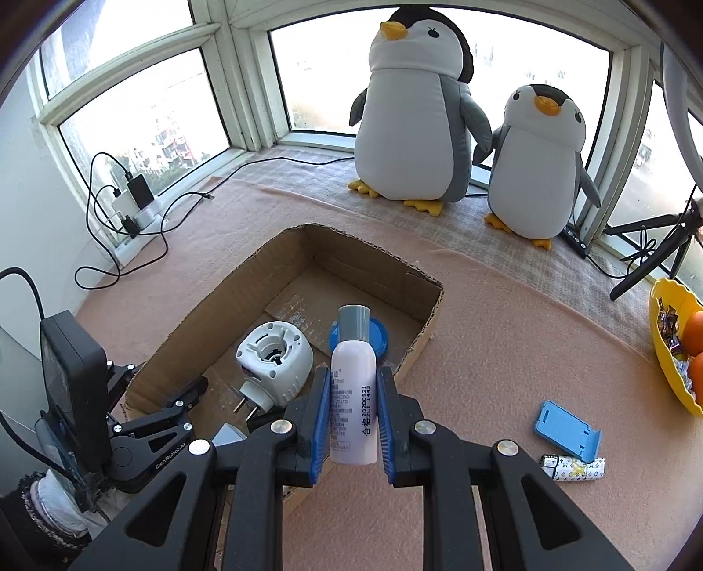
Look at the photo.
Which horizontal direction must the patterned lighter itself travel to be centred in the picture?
Left
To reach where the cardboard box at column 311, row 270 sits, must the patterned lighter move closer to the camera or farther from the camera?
Farther
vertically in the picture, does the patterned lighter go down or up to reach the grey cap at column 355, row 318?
Up
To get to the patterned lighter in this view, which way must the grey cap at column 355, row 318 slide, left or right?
Right
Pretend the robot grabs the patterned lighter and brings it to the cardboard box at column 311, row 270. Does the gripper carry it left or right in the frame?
Left
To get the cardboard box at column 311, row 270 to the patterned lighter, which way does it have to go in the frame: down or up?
Down
